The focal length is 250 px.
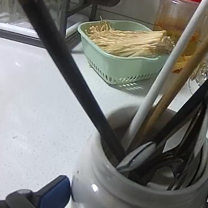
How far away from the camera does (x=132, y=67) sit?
350 millimetres

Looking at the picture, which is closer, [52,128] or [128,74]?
[52,128]

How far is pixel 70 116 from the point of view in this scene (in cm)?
31.8

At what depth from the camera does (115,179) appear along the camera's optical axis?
10.0cm

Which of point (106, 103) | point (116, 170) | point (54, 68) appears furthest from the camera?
point (54, 68)

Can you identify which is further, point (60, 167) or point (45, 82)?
point (45, 82)

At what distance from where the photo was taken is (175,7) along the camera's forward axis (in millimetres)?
392

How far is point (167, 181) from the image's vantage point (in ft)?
0.371

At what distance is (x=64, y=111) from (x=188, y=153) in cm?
23.7

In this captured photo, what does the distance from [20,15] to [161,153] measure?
48.5cm

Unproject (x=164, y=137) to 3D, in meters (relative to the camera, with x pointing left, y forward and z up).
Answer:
(-0.027, 0.109, -0.015)

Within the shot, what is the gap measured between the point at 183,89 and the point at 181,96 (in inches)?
1.03

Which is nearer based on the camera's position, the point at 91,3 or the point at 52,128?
the point at 52,128

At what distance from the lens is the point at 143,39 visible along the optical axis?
13.77 inches

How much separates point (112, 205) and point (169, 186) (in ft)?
0.099

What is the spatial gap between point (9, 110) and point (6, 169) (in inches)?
3.71

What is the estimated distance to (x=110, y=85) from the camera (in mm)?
386

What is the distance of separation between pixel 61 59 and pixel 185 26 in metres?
0.369

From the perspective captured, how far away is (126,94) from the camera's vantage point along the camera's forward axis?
374mm

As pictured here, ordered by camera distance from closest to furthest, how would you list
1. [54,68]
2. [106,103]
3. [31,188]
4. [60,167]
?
[31,188] < [60,167] < [106,103] < [54,68]

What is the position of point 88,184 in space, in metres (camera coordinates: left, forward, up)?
(0.008, 0.111, -0.037)

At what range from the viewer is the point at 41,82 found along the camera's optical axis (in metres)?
0.369

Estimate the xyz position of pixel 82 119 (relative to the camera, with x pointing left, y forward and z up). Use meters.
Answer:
(0.028, 0.317, -0.020)
